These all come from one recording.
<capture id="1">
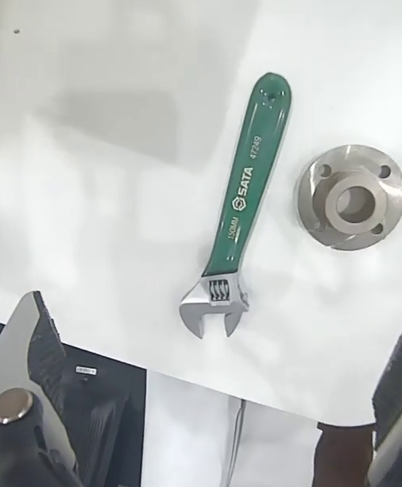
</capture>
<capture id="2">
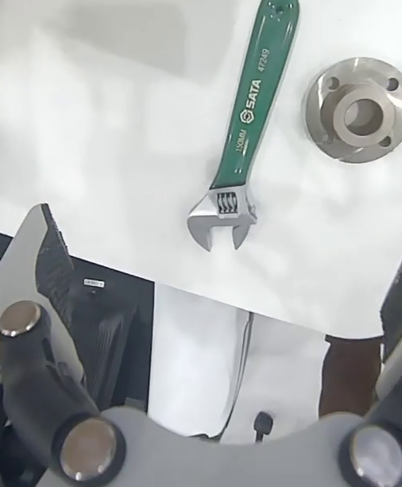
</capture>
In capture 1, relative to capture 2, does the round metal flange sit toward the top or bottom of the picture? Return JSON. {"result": "bottom"}
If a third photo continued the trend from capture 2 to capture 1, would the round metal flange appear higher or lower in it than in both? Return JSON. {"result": "lower"}
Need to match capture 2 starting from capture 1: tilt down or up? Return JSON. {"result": "down"}
